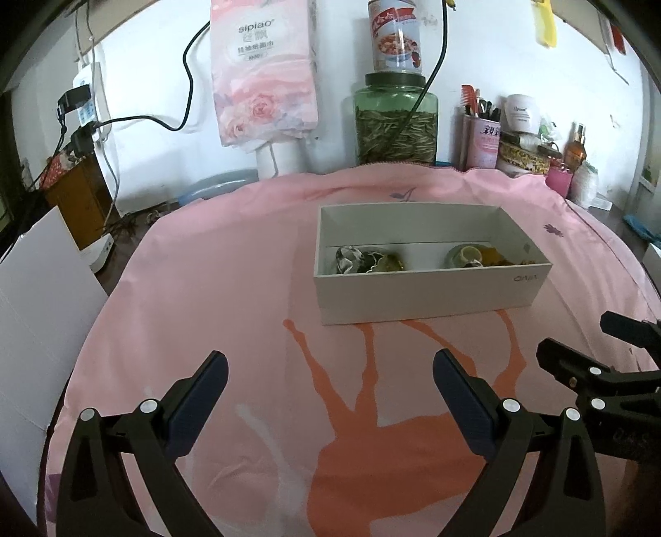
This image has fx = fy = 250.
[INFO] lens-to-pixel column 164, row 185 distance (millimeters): 406
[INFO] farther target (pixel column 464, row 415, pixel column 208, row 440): pixel column 208, row 440
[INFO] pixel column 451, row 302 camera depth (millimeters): 166
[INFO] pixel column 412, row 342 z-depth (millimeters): 165
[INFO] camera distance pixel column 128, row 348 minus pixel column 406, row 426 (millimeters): 44
